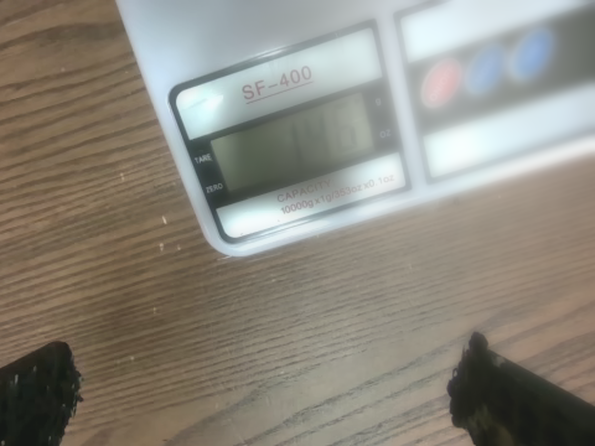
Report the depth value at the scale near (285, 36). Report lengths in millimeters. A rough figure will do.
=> The camera is 123 millimetres from the scale near (285, 36).
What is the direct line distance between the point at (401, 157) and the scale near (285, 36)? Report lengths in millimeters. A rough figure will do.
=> They're about 54 millimetres apart.
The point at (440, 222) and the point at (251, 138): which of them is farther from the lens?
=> It would be the point at (440, 222).
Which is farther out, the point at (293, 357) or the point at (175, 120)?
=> The point at (293, 357) is the more distant one.
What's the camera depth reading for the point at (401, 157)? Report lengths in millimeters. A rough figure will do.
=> I'd say 138 millimetres.
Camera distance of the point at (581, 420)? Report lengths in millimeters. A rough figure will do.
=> 65 millimetres.
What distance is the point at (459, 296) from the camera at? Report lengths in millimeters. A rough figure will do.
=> Roughly 166 millimetres.
